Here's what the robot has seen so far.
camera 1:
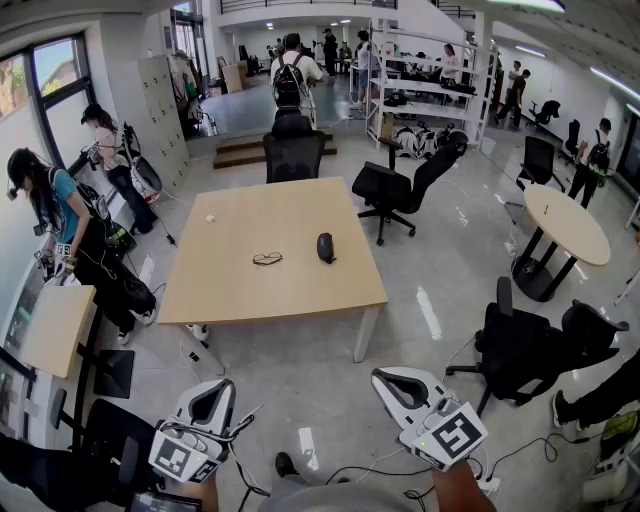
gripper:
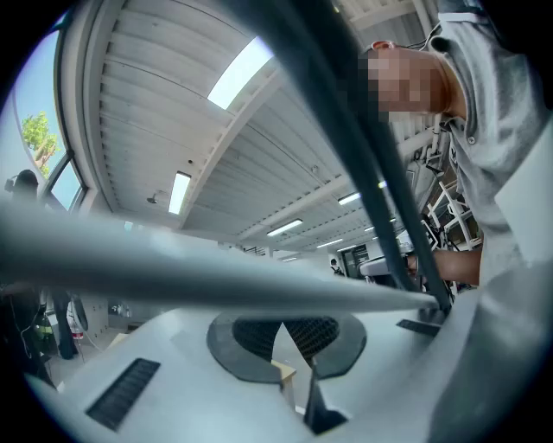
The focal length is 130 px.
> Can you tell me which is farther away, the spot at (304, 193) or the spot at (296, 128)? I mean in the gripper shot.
spot at (304, 193)
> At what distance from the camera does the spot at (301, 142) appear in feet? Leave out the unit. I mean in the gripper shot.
5.3
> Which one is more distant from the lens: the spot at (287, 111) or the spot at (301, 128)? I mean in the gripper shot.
spot at (301, 128)
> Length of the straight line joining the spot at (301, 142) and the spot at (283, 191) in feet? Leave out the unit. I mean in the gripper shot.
3.6
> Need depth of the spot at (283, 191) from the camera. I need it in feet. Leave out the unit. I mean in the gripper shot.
8.5
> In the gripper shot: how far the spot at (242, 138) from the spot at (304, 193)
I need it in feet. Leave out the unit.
5.4
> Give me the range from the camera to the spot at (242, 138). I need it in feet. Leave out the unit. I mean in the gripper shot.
4.8
